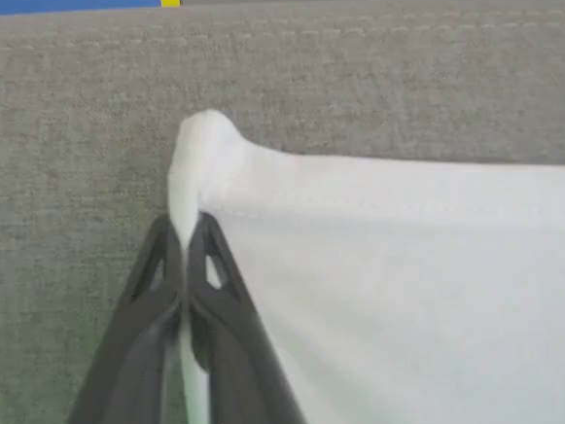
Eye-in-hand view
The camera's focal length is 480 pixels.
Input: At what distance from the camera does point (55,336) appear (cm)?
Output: Approximately 10.7cm.
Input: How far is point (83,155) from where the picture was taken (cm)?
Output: Somewhere near 10.6cm.
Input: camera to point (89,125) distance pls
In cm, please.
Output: Somewhere near 10.7cm.
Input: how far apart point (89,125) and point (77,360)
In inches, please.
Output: My estimate is 2.2in.
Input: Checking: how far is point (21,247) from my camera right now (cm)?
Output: Its depth is about 10.2cm.
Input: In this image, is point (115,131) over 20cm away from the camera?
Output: No.
